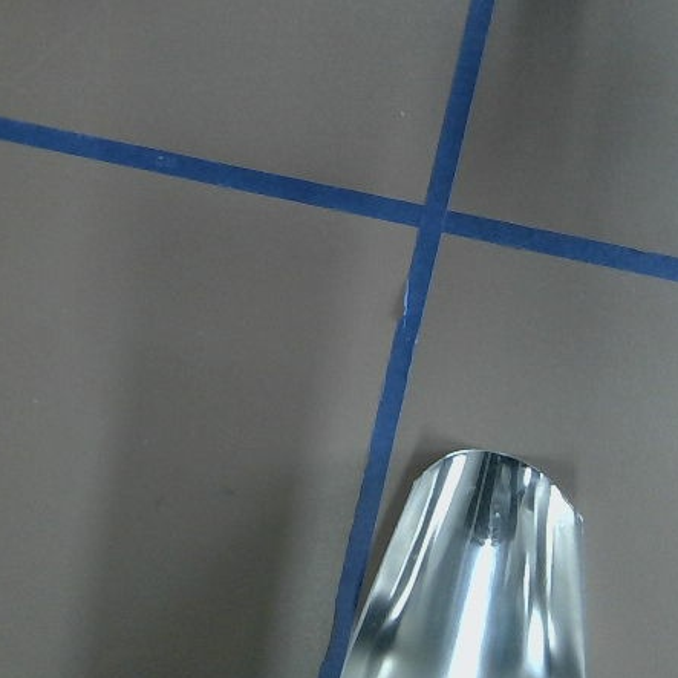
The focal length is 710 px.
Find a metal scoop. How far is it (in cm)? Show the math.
Location: (473, 600)
Opposite edges: (380, 567), (579, 567)
Size in pixels = 579 - 380 = 199 px
Physical size ~ 8.4 cm
Depth = focal length * physical size / size in pixels = 710 * 8.4 / 199 = 30.0 cm
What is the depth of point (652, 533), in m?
0.309
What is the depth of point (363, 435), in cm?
31.5
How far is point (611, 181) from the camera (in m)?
0.303
